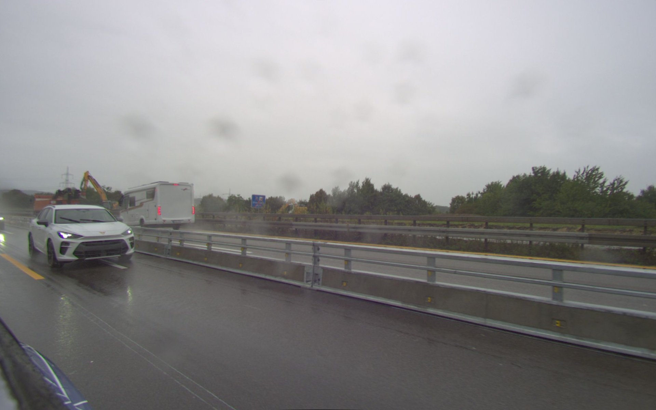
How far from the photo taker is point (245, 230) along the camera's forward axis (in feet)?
67.2

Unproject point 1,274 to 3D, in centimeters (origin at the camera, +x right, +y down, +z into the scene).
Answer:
(-736, 158, 781)

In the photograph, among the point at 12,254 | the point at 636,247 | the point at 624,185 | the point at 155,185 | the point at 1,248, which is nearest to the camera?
the point at 636,247

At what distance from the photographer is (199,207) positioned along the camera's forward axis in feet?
65.0

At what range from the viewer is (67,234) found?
9.48 metres

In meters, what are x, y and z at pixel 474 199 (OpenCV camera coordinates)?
(33.38, -0.93, 75.34)

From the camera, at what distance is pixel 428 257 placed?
9.86m

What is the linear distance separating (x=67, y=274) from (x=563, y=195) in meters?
51.8

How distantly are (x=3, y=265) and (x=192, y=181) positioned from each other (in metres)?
10.9

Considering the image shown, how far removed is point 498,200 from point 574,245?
61.3 meters

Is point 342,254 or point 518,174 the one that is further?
point 518,174

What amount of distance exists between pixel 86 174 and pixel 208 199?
69.4m

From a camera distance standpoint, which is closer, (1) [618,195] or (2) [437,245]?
(2) [437,245]

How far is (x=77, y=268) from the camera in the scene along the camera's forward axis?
9.42m

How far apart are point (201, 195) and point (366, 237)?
10.5m

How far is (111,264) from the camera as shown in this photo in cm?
998

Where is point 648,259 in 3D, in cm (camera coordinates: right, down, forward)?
(844, 141, 882)

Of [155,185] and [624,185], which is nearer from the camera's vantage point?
[155,185]

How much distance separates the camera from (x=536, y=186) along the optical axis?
160ft

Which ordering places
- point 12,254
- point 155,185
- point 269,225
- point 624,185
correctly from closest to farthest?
point 12,254 < point 269,225 < point 155,185 < point 624,185

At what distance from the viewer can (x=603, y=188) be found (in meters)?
43.1

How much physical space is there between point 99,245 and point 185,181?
963cm

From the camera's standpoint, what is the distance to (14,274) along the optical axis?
768 centimetres
